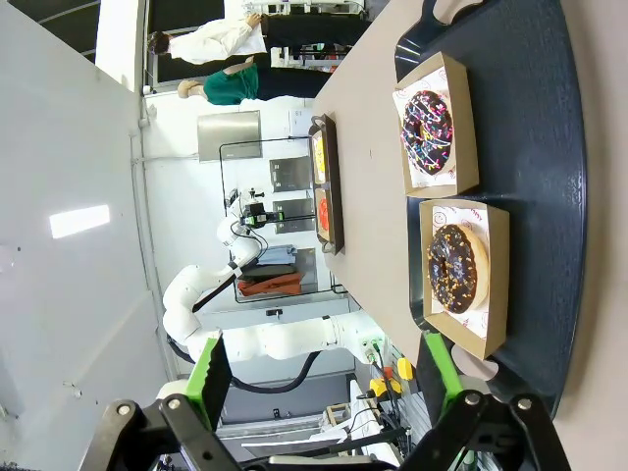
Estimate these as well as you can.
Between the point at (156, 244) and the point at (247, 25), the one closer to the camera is the point at (247, 25).
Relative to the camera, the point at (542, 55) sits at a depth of 0.21 m.
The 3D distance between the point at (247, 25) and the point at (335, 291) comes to 3.51 m.
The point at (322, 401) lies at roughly 4.71 m from the camera.
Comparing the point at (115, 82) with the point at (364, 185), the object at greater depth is the point at (115, 82).
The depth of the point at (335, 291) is 4.71 m.
